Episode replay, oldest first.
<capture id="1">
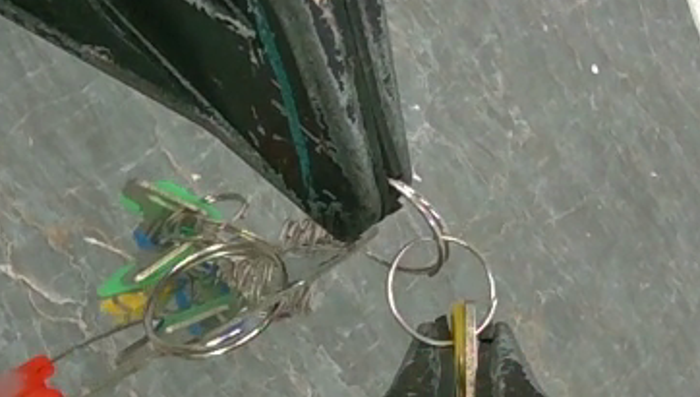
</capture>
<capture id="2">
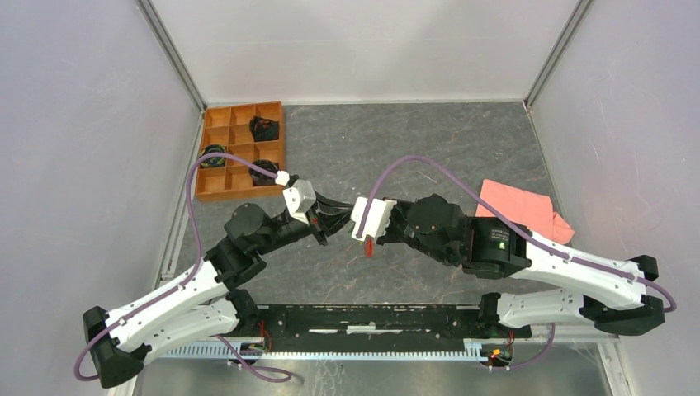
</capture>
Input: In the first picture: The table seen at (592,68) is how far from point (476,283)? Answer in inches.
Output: 8.5in
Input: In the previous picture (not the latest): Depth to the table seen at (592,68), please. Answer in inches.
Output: 25.4in
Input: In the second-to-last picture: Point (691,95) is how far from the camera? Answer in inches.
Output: 27.5in
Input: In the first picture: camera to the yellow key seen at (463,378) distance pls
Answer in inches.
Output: 4.5in
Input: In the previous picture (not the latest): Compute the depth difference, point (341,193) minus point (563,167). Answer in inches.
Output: -18.9in
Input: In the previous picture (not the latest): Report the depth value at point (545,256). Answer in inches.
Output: 22.9in
